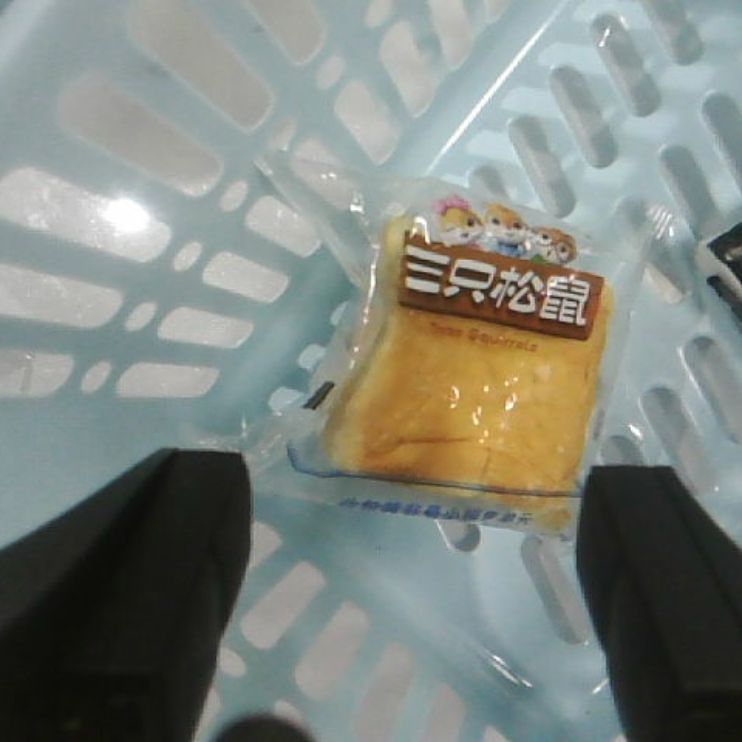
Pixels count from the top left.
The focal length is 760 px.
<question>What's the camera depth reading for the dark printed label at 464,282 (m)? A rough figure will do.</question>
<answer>0.19</answer>
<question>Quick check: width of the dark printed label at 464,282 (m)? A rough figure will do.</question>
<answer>0.02</answer>
